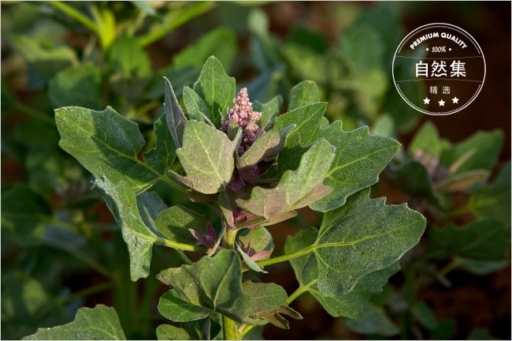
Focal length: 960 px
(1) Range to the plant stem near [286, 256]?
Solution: 0.422 meters
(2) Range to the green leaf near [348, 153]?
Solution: 0.419 meters
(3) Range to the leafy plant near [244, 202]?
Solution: 0.391 meters
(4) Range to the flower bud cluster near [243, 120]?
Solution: 0.409 meters
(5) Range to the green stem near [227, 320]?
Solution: 0.434 meters
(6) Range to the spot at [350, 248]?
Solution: 0.412 meters
